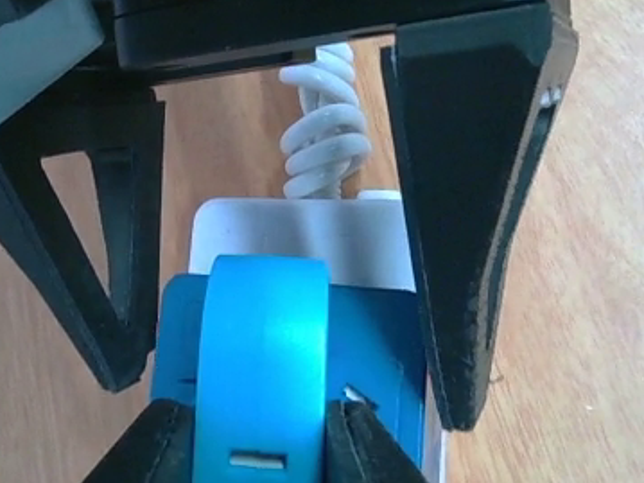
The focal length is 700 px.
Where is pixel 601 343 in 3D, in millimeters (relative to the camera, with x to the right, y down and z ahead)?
(83, 30, 221)

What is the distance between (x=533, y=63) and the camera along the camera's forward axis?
9.5 centimetres

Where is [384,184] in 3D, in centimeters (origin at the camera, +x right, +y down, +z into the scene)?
(2.1, -2.0, 24.4)

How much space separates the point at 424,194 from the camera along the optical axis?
0.362ft

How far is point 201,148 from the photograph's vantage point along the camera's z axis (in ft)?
0.856

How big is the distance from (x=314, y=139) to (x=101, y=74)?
0.226 ft

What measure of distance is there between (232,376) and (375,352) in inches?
1.84

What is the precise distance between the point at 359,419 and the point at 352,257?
87mm

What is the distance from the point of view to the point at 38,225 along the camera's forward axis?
0.143 metres

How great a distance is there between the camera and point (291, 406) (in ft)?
0.291

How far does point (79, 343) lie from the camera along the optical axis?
0.519 feet

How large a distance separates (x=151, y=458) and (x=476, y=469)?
168 millimetres

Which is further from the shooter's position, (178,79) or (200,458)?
(178,79)

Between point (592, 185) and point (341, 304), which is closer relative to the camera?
point (341, 304)

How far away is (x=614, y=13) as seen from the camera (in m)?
0.238

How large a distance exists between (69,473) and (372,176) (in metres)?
0.150

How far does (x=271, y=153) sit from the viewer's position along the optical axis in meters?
0.254

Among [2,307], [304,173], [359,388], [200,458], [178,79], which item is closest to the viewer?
[200,458]

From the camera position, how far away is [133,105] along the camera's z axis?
17.4cm

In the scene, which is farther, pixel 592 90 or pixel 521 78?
pixel 592 90

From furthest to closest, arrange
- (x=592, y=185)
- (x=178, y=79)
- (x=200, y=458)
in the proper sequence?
(x=592, y=185), (x=178, y=79), (x=200, y=458)

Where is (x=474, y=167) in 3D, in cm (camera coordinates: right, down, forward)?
(2.2, -1.1, 10.6)

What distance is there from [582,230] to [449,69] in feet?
0.480
